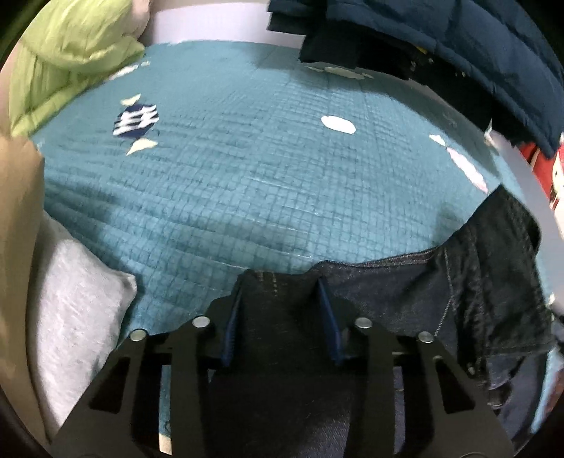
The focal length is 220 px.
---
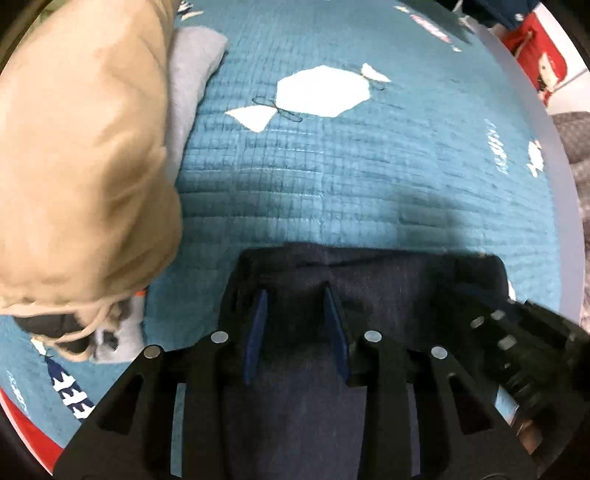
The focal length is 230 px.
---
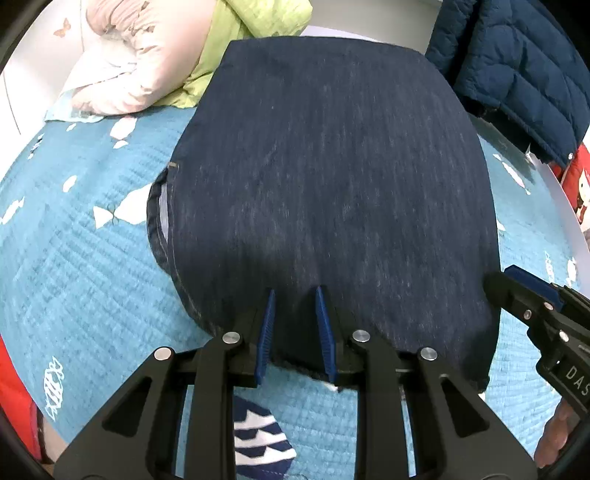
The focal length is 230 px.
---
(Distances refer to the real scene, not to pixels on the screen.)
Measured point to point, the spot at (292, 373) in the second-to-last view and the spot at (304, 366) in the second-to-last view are 0.009 meters apart.
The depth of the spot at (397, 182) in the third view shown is 0.120 meters.
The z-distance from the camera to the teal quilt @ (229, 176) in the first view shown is 0.166 meters.
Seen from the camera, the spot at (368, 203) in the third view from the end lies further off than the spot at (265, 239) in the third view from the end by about 0.032 meters.
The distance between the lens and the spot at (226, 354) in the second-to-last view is 0.069 meters.
